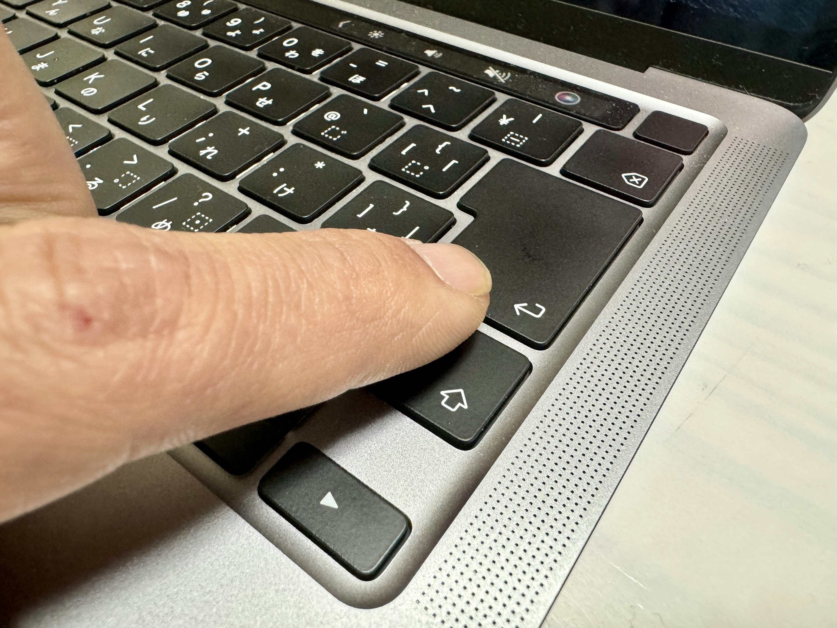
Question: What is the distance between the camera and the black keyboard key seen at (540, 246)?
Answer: The depth at the black keyboard key seen at (540, 246) is 10.8 centimeters.

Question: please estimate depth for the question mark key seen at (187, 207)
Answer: From the viewpoint of this photo, the question mark key seen at (187, 207) is 11.6 centimeters away.

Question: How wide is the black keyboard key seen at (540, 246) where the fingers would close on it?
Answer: The physical width of the black keyboard key seen at (540, 246) comes out to 2.5 centimeters.

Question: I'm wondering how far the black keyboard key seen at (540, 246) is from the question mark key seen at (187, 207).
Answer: The segment joining the question mark key seen at (187, 207) and the black keyboard key seen at (540, 246) has a length of 5.7 centimeters.

